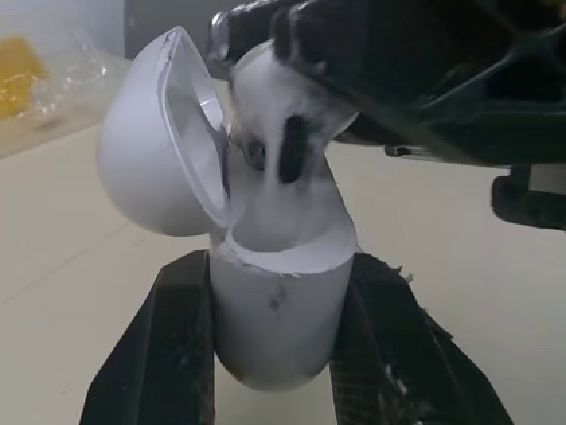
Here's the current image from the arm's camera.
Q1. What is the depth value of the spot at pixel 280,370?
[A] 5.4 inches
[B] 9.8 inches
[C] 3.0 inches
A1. C

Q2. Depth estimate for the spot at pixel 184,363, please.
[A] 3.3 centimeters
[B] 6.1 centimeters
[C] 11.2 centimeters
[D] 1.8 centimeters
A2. B

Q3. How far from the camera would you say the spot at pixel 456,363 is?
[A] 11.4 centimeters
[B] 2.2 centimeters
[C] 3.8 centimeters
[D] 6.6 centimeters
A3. D

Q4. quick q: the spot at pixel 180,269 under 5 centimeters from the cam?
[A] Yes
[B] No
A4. B

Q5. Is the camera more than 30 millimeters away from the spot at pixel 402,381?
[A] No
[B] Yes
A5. B

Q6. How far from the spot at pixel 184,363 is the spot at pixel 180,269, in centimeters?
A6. 1.9 centimeters.

